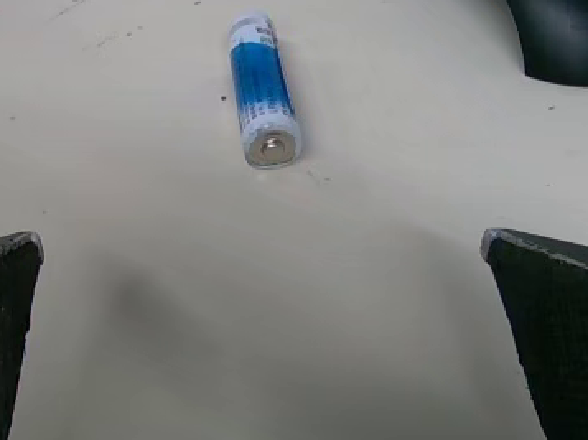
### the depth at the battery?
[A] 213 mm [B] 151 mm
[B] 151 mm

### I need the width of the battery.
13 mm

